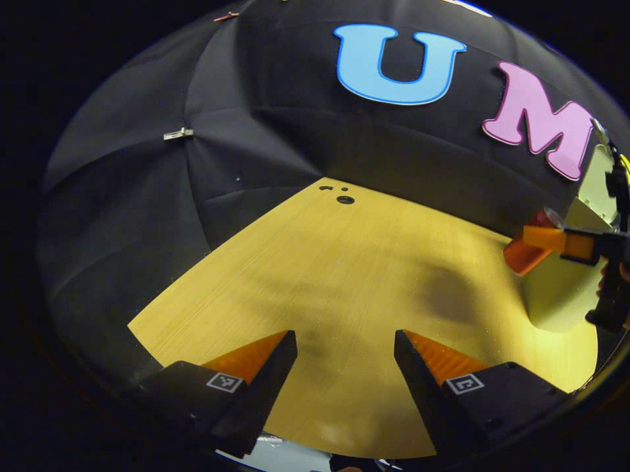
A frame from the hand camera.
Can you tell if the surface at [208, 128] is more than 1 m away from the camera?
No

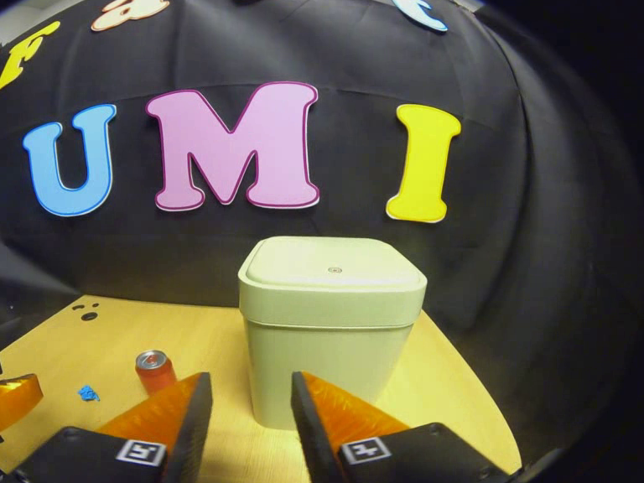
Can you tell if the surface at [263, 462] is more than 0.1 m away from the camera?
Yes

